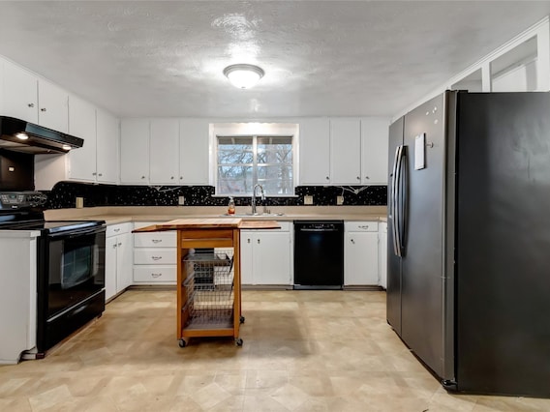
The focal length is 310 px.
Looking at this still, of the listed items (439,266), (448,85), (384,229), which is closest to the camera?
(439,266)

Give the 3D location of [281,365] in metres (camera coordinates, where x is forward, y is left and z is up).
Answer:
(2.15, -0.04, -1.09)

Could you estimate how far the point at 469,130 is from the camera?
1.84m

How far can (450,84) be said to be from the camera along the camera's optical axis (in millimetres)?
3050

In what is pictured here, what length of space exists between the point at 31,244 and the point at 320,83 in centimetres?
273

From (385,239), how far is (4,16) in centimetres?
390

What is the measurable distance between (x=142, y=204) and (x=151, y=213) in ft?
0.60

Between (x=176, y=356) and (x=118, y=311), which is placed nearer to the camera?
(x=176, y=356)

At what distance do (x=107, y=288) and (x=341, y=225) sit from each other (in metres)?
2.78

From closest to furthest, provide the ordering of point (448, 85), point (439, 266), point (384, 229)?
point (439, 266) → point (448, 85) → point (384, 229)

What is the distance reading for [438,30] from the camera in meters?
2.10

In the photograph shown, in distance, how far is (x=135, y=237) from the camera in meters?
3.90

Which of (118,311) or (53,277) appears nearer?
(53,277)

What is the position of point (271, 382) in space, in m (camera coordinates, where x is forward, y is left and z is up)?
(1.94, 0.02, -1.09)

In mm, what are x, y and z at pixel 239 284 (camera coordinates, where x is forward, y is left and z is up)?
(2494, 285, -630)

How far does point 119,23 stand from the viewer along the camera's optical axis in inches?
75.2

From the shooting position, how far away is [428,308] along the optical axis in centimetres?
205

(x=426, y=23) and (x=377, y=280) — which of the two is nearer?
(x=426, y=23)

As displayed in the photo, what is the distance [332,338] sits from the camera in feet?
8.53

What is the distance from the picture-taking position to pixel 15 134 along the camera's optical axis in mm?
2226

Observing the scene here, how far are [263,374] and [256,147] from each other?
3224mm

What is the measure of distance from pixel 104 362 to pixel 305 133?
11.1ft

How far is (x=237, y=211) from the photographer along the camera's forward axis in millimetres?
4446
